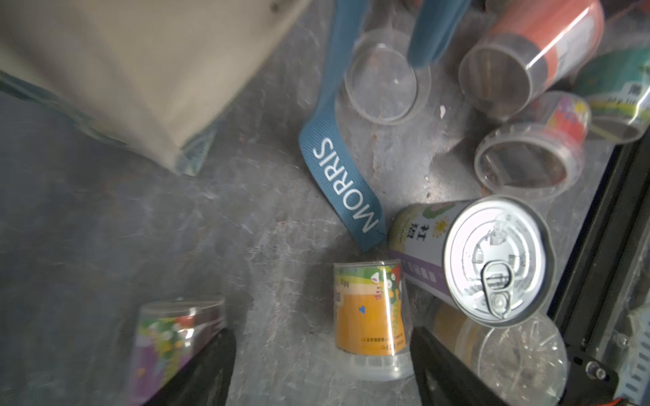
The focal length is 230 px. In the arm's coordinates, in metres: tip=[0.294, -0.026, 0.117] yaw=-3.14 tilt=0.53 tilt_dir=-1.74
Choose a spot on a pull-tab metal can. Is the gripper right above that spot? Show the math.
Pull-tab metal can: at (475, 252)
Going straight down, the gripper lands at: (310, 270)
Error right in the image ~ 0.099 m
Error up in the image ~ 0.024 m
Image right, in the arm's axes = (cos(yaw), sin(yaw)) = (cos(-3.14), sin(-3.14)) = (-1.000, -0.002)
Image up, in the arm's axes = (-sin(yaw), cos(yaw)) = (0.002, -1.000)
Move = error right * image right + error up * image up = 0.099 * (-1.000, -0.002) + 0.024 * (0.002, -1.000) = (-0.099, -0.024) m
Target = tip + move = (0.294, -0.026) + (-0.099, -0.024) = (0.195, -0.050) m
Distance to move = sqrt((-0.099)**2 + (-0.024)**2) = 0.102 m
Lined up (within 0.02 m)? 0.102 >= 0.02, so no
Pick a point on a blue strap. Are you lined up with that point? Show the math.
Blue strap: at (350, 196)
Going straight down, the gripper lands at: (310, 270)
Error right in the image ~ 0.037 m
Error up in the image ~ 0.063 m
Image right, in the arm's axes = (cos(yaw), sin(yaw)) = (cos(-3.14), sin(-3.14)) = (-1.000, -0.002)
Image up, in the arm's axes = (-sin(yaw), cos(yaw)) = (0.002, -1.000)
Move = error right * image right + error up * image up = 0.037 * (-1.000, -0.002) + 0.063 * (0.002, -1.000) = (-0.037, -0.063) m
Target = tip + move = (0.294, -0.026) + (-0.037, -0.063) = (0.257, -0.089) m
Distance to move = sqrt((-0.037)**2 + (-0.063)**2) = 0.073 m
Lined up (within 0.02 m)? 0.073 >= 0.02, so no
